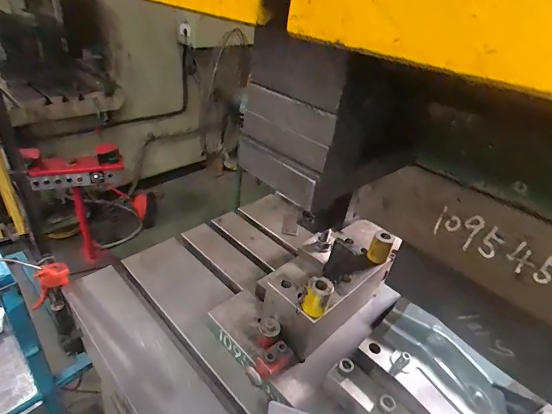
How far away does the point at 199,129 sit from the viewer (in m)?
2.18

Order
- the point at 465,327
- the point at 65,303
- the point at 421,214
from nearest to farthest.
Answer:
the point at 421,214 → the point at 465,327 → the point at 65,303

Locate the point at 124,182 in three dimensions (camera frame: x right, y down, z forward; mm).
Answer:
(-995, -159, 2168)

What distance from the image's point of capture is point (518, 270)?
318 millimetres

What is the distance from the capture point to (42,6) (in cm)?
156.3

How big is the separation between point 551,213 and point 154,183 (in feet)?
7.77

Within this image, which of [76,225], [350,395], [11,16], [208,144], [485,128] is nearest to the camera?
[485,128]

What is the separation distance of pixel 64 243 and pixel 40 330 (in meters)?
1.41

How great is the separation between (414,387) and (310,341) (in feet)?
0.57

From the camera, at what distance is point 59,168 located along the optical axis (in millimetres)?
1457

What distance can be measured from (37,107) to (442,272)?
1.78 meters

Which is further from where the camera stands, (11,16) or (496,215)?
(11,16)

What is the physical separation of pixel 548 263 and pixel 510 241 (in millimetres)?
30

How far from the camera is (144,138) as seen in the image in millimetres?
2024

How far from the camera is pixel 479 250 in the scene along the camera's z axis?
33.3 cm

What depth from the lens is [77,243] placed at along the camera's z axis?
6.243ft

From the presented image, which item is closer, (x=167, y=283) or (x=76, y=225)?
(x=167, y=283)

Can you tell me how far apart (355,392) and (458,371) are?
17.8 centimetres

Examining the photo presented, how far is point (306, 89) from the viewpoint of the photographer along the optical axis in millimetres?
227

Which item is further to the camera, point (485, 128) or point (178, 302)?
point (178, 302)

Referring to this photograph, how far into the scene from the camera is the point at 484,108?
0.860ft

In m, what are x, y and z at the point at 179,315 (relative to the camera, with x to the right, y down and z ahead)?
(-0.202, 0.226, 0.696)

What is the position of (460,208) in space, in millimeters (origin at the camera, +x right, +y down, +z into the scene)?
(168, 2, 334)
